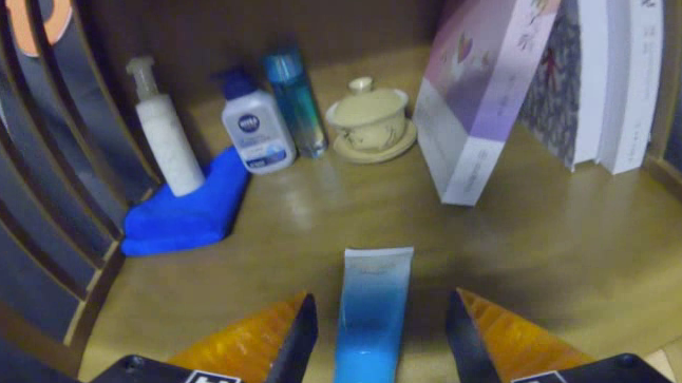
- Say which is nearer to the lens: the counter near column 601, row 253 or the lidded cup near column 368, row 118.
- the counter
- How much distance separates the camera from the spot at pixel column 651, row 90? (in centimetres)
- approx. 15.2 centimetres
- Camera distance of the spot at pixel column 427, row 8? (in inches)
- approx. 11.3 inches
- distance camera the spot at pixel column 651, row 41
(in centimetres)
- approx. 12.9 centimetres
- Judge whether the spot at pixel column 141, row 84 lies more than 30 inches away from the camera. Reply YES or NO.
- NO
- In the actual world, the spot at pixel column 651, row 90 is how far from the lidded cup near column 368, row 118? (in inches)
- approx. 9.2 inches
